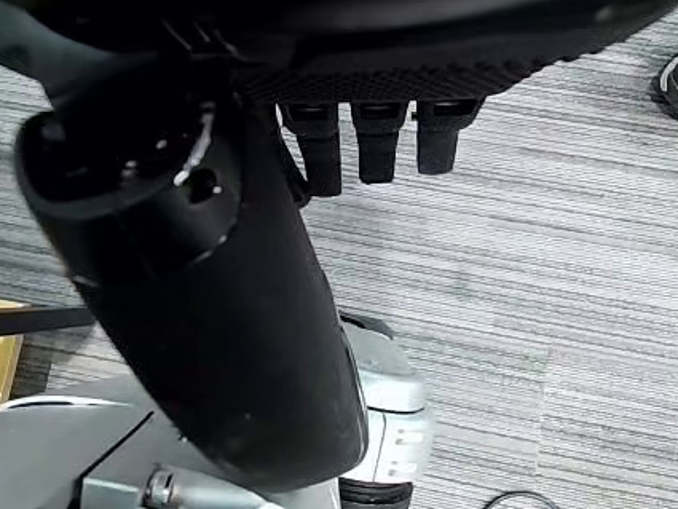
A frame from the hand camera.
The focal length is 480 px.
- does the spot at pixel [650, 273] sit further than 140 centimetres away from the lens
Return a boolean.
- False
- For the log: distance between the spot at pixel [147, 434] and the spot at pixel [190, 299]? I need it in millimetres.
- 80 millimetres
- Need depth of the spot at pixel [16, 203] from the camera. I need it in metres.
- 0.663 metres
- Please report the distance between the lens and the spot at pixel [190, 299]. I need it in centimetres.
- 6.9 centimetres
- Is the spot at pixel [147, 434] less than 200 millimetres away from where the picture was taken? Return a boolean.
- True
